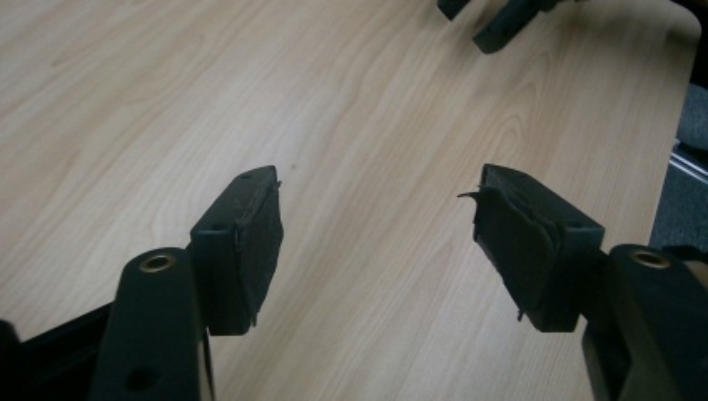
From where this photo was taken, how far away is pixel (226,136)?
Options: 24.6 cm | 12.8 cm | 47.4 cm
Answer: 24.6 cm
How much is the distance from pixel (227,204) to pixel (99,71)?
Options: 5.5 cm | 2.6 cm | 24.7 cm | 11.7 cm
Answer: 24.7 cm
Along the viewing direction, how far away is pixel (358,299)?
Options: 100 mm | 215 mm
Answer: 215 mm
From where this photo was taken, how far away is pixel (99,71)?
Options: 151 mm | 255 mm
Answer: 255 mm
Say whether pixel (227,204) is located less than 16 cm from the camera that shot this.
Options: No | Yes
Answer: Yes
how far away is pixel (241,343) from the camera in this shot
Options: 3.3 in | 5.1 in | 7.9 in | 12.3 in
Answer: 7.9 in
